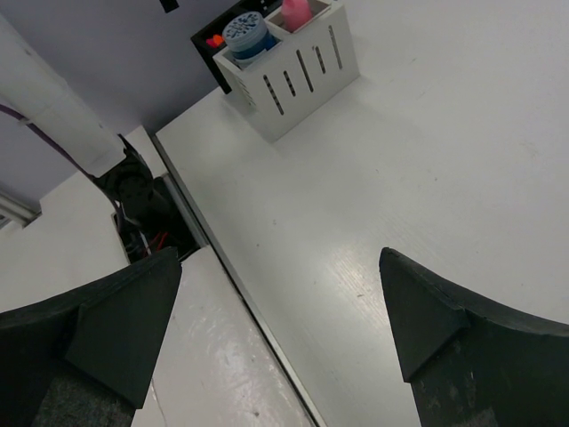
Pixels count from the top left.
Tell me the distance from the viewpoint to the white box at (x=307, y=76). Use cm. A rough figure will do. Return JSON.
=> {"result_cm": 54}
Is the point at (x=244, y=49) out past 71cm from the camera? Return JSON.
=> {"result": false}
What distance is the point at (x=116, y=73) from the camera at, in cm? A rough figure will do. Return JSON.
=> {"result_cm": 67}
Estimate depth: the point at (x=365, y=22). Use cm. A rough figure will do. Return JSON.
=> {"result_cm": 68}
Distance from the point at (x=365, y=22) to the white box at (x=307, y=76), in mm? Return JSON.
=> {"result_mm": 240}
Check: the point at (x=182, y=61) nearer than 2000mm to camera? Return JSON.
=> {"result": true}
